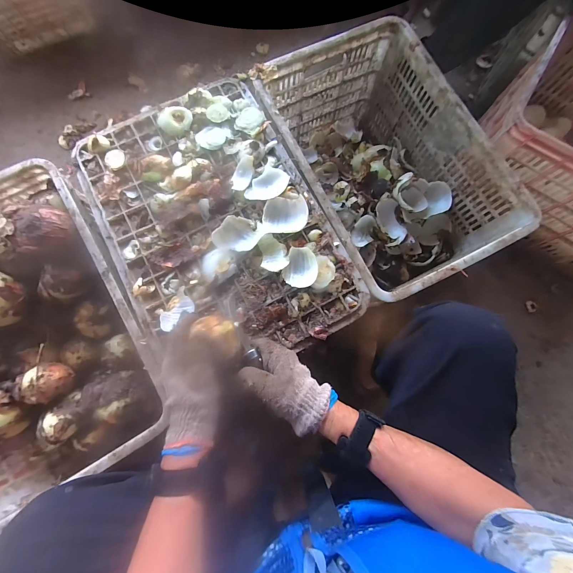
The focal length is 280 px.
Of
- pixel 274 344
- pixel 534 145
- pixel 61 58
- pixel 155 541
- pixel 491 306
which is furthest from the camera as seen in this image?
pixel 61 58

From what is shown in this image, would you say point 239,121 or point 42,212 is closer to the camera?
point 42,212

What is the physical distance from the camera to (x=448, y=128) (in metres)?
0.594

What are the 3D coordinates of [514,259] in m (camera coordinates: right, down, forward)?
(0.626, -0.074, 0.755)

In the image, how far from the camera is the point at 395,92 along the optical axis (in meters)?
0.691

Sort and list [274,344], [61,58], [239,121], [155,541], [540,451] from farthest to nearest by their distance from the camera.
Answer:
1. [61,58]
2. [540,451]
3. [239,121]
4. [274,344]
5. [155,541]

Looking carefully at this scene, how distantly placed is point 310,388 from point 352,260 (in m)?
0.239

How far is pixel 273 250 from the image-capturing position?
45.1 centimetres

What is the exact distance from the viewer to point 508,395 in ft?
1.026

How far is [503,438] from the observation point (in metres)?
0.318

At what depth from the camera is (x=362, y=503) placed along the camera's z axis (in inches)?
11.95

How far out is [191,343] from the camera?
325 mm

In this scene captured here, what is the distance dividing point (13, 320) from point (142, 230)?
274 millimetres

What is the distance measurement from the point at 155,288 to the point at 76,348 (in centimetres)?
22.9

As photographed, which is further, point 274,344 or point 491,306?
point 491,306

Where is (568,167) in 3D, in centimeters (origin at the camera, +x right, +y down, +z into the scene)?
(60.2, -25.4, 58.8)

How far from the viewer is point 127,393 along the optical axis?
1.595 ft

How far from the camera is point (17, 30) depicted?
0.815 meters

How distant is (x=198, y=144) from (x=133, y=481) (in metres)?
0.532

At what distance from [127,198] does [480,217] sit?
0.729 metres

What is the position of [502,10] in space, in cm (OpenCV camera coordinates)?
(50.6, -64.6, 64.5)

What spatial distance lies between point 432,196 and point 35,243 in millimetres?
808

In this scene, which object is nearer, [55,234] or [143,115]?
[55,234]
